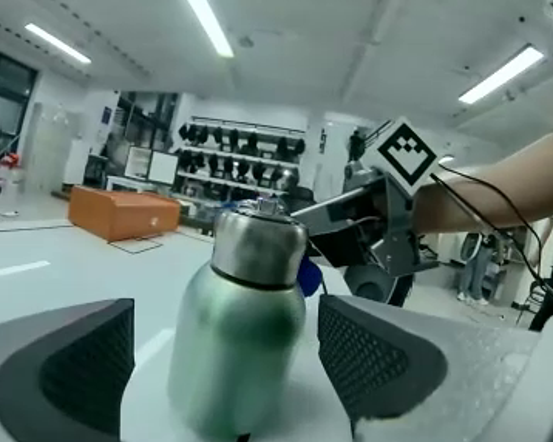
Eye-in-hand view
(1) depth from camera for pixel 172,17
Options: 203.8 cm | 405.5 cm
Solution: 203.8 cm
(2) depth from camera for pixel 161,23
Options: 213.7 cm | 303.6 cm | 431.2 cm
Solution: 213.7 cm
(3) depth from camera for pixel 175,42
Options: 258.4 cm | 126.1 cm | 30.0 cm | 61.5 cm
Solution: 258.4 cm
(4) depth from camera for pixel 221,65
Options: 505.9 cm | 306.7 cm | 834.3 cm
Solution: 306.7 cm
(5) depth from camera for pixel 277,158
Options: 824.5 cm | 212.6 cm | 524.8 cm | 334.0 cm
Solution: 334.0 cm
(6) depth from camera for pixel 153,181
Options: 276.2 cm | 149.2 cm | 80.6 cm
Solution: 276.2 cm
